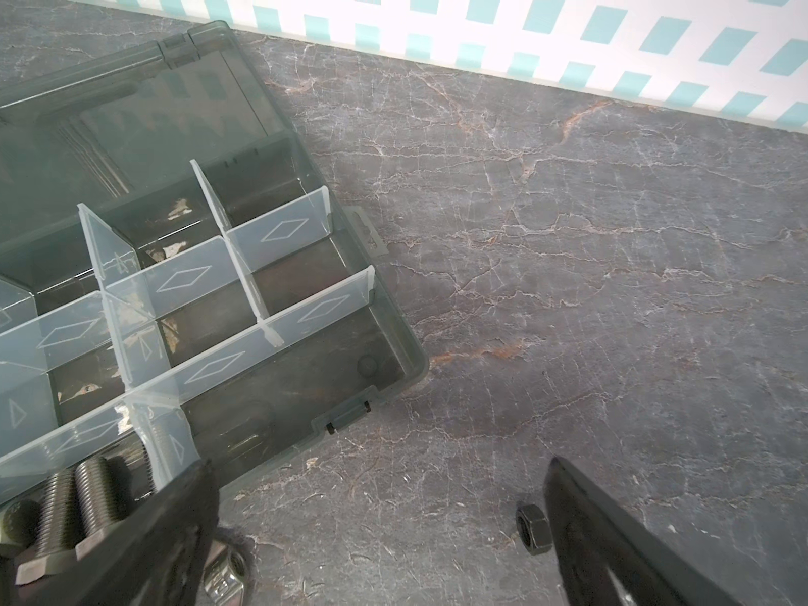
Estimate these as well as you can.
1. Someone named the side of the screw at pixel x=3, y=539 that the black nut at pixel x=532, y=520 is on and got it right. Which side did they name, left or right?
right
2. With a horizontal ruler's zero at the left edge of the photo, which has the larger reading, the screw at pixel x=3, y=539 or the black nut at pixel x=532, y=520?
the black nut
